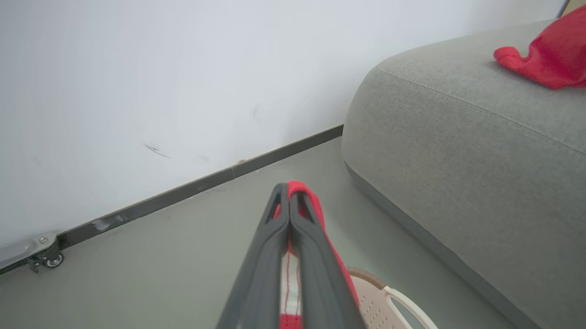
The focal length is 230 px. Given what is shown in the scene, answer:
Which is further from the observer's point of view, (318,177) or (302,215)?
(318,177)

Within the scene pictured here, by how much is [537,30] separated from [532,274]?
52.9cm

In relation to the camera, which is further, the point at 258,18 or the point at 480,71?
the point at 258,18

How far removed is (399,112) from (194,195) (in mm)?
588

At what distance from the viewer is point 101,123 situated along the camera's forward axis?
0.47 metres

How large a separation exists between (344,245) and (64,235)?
0.70 meters

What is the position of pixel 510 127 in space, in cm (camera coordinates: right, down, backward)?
(27.3, -3.9, -27.4)

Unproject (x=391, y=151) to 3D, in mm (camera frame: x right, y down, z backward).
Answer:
(185, -15, -426)

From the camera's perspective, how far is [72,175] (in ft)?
1.61

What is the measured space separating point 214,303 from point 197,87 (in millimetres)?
471

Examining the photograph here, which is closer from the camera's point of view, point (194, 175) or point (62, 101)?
point (62, 101)

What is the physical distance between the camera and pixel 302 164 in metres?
0.74

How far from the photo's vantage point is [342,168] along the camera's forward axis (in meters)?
0.71

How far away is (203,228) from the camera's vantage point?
58.3 centimetres

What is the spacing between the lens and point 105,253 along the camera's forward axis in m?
0.55

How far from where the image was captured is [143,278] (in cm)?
49.5

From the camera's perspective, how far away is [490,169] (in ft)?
0.96
